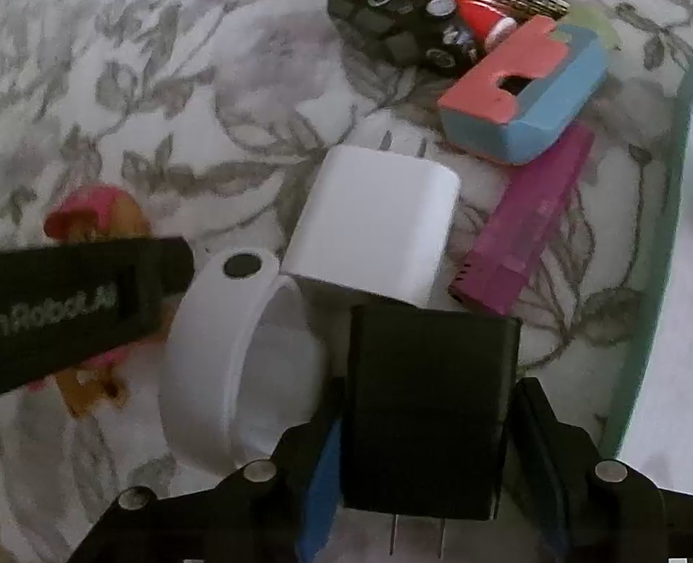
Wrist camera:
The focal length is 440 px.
the point at (630,339) depth value: 11.7 cm
the point at (571,411) depth value: 11.4 cm
the point at (682,174) depth value: 9.9 cm
the point at (312,137) depth value: 16.0 cm
